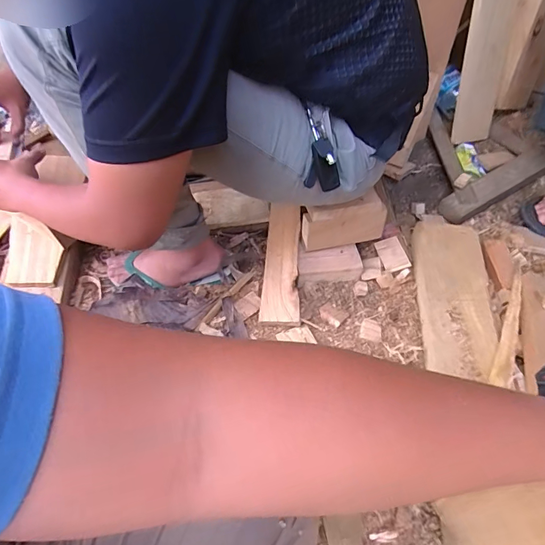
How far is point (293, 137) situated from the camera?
0.501m

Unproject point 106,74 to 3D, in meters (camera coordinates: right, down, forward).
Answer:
(-0.152, -0.181, 0.350)

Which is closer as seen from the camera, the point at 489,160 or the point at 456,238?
the point at 456,238

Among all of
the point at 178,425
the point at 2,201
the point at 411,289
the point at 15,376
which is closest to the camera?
the point at 15,376

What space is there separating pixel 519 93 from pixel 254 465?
1161mm

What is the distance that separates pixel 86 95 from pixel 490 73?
0.888 m

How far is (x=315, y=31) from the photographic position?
0.423 metres

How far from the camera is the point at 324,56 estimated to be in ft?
1.457

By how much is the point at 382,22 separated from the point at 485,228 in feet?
1.781

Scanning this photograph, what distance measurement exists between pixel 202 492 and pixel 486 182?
89.4cm

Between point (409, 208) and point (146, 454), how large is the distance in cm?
82.4

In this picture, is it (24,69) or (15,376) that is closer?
(15,376)

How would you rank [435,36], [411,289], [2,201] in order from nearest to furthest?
[2,201] < [411,289] < [435,36]

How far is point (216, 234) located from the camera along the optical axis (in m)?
0.812

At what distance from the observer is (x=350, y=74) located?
0.459 m

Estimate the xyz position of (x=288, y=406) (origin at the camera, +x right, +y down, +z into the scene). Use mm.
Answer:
(8, 65, 185)

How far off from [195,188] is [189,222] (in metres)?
0.241

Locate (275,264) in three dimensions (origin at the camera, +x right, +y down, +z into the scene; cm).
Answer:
(0.7, -1.5, 73.5)

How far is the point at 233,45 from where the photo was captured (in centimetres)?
41.8

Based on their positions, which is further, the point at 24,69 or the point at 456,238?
the point at 456,238

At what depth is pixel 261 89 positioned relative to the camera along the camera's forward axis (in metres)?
0.464

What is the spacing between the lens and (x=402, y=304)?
707mm

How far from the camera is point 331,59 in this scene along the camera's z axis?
44.8 centimetres
